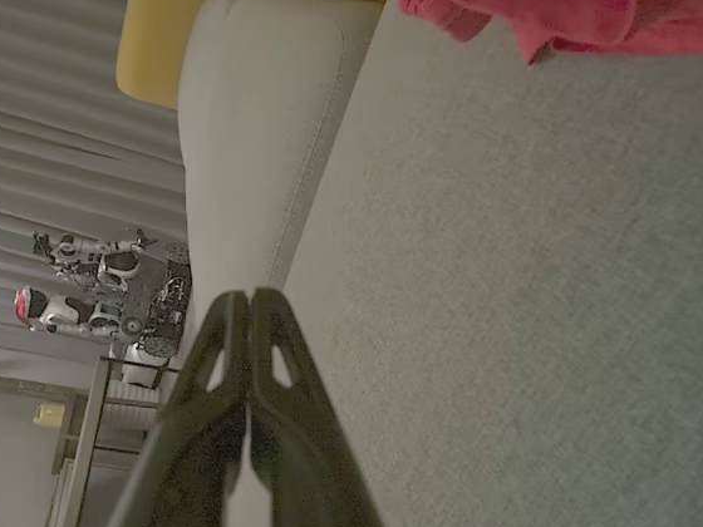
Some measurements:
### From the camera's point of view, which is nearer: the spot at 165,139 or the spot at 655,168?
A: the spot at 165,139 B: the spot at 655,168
B

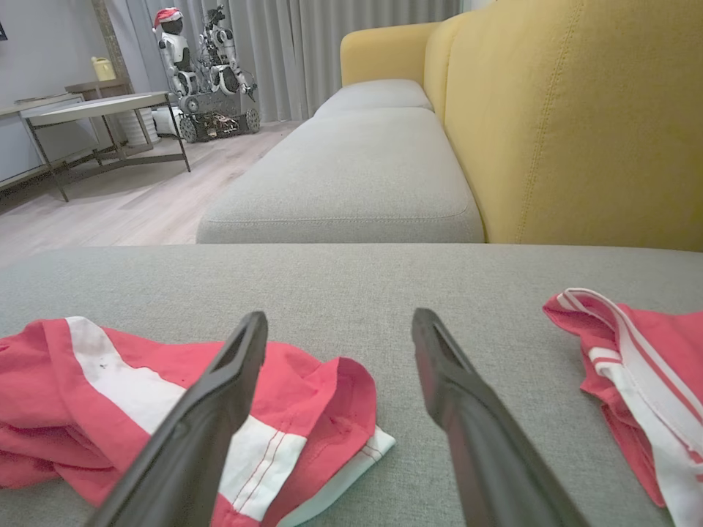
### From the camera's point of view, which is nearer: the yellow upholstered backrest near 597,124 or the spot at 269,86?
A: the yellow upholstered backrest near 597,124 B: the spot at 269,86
A

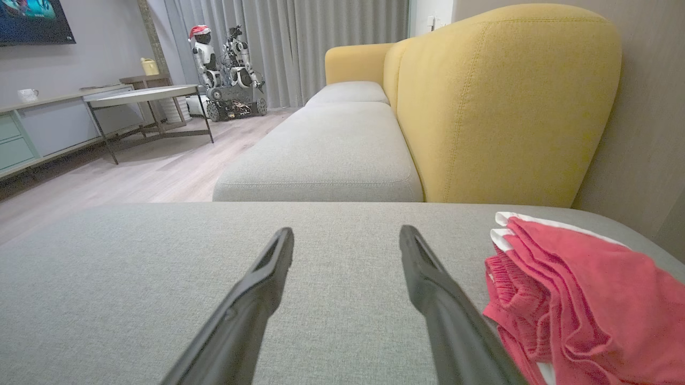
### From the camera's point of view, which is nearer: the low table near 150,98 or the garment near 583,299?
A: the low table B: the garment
B

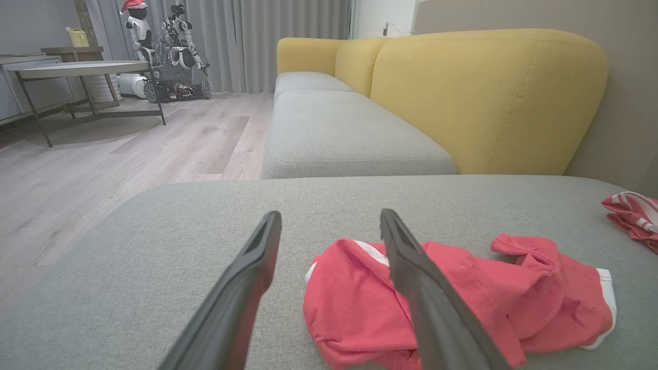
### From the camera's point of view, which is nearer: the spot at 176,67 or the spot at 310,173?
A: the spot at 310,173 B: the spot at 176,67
A

